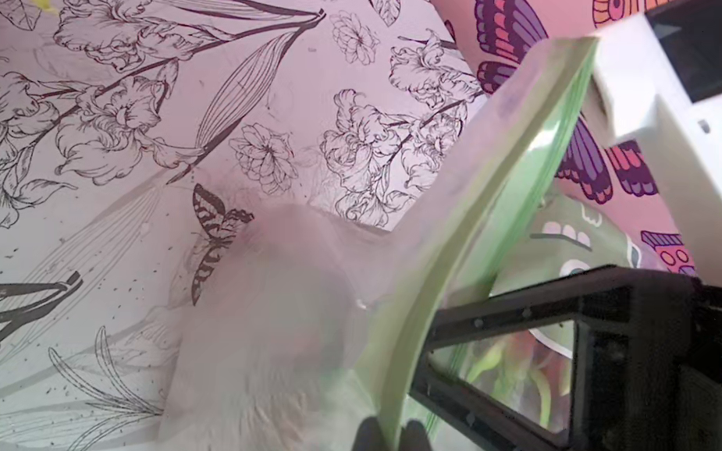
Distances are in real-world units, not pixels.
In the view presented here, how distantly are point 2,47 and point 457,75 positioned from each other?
0.43 m

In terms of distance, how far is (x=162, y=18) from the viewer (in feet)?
1.52

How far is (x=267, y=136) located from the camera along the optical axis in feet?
1.55

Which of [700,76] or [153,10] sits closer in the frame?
[700,76]

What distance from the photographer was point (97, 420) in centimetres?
36.1

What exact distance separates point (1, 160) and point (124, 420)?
0.19m

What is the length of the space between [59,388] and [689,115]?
0.38 metres

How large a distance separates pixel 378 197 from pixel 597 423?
36.7cm

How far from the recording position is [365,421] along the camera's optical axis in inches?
4.12

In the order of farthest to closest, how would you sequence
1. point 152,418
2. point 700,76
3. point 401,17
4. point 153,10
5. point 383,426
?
point 401,17 > point 153,10 > point 152,418 > point 700,76 > point 383,426

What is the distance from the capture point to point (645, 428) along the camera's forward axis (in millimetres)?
139

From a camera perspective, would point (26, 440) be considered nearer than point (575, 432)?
No

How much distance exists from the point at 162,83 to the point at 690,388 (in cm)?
42.9

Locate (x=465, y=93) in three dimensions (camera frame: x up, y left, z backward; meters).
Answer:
(0.149, -0.124, -0.600)

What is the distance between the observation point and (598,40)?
13.3cm

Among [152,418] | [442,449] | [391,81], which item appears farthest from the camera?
[391,81]

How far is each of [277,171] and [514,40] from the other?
1.113 ft

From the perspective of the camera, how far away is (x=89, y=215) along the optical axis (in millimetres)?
393

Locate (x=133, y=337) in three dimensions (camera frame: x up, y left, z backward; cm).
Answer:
(-6.8, 15.4, -38.3)

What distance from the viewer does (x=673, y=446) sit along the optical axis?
0.14 metres

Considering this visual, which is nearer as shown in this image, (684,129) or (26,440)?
(684,129)

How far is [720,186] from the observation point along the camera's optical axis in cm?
14.4

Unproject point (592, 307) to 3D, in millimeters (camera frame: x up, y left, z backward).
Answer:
(-21, -65, -148)
